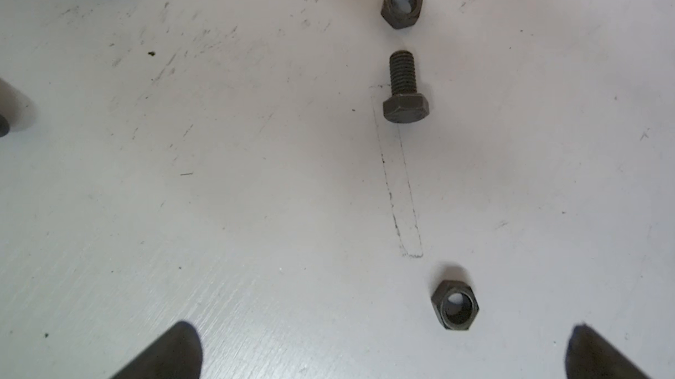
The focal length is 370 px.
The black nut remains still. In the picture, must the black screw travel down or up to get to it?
down
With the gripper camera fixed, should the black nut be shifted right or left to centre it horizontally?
left
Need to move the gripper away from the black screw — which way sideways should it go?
left
